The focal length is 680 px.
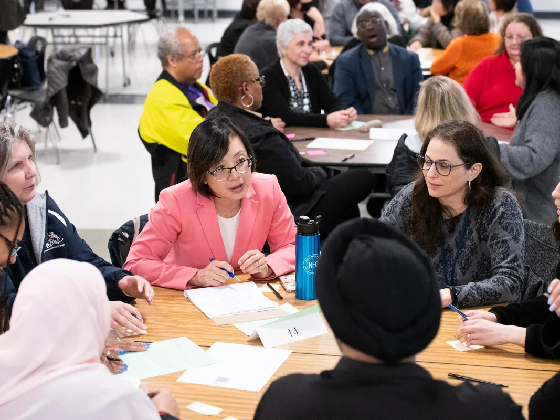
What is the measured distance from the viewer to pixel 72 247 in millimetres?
2579

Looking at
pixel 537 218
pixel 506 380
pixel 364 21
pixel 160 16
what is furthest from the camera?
pixel 160 16

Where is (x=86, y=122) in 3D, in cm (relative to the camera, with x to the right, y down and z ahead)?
(-187, -84, 655)

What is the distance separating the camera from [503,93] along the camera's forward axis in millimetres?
4870

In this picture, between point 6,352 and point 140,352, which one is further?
point 140,352

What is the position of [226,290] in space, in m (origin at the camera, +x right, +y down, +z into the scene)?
(-0.19, 0.29, 2.47)

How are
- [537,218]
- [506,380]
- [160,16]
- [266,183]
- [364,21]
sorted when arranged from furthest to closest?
[160,16] → [364,21] → [537,218] → [266,183] → [506,380]

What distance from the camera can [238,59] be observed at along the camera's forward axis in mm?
4061

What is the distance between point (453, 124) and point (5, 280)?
1.71m

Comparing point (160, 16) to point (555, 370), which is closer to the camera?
point (555, 370)

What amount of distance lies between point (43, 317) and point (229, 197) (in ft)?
4.69

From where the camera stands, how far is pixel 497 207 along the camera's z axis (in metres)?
2.51

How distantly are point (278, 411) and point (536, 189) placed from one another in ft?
10.1

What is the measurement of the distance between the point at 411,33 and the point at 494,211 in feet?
22.4

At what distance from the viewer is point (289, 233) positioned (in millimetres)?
2849

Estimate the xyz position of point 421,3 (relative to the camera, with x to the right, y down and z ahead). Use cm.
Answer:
(221, -323, 1059)

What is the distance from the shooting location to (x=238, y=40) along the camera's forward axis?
21.7ft

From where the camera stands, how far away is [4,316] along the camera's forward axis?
1.97 meters

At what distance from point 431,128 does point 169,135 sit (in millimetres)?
1661

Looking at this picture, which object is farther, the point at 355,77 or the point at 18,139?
the point at 355,77

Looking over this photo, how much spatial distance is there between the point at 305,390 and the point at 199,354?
885 mm

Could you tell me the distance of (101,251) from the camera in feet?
15.7

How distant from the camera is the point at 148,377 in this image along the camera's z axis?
6.17 ft
